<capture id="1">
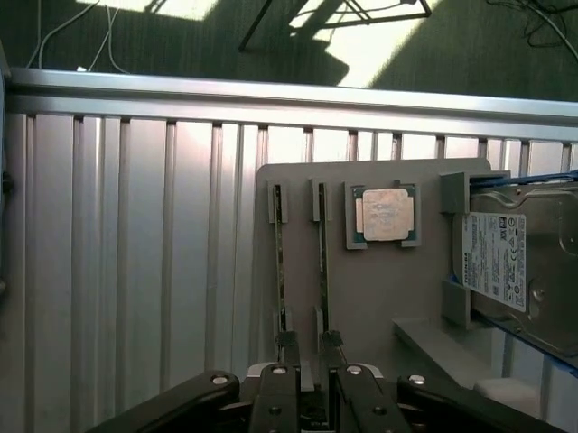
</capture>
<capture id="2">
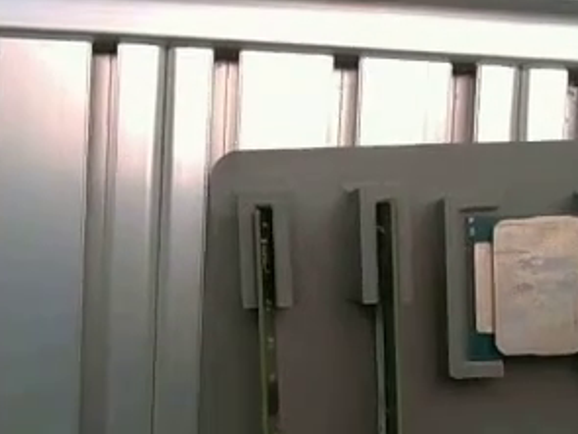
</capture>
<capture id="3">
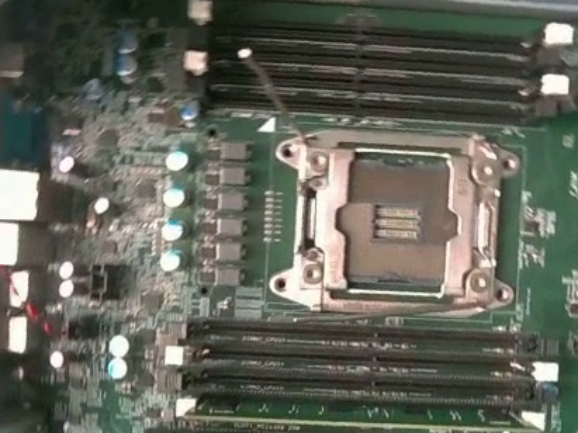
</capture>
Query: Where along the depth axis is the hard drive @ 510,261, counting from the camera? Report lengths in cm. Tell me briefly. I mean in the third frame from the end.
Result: About 23.3cm from the camera.
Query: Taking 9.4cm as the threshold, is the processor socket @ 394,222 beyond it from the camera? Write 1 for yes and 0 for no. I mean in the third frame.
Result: 1
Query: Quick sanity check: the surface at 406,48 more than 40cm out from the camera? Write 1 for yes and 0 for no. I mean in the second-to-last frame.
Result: 0
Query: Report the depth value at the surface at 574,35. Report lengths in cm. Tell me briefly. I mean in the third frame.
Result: About 23.6cm from the camera.
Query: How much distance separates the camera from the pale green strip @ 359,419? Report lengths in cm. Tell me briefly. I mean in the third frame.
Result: Around 22.6cm.
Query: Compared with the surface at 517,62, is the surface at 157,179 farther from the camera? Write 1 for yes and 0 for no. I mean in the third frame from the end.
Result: 0
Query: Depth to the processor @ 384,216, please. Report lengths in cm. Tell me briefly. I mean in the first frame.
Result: Depth: 29.8cm.
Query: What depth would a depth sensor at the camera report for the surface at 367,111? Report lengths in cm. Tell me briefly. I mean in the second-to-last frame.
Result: The camera is 26.2cm from the surface at 367,111.
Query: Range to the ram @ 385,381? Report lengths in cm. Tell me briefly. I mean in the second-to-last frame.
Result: Somewhere near 23.6cm.
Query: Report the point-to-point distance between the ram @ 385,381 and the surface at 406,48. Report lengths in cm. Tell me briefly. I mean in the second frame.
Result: Roughly 11.1cm.
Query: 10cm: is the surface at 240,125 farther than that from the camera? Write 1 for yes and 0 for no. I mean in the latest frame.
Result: 1
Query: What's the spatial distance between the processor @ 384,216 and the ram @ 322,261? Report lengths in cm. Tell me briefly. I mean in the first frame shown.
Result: Around 6.4cm, point to point.
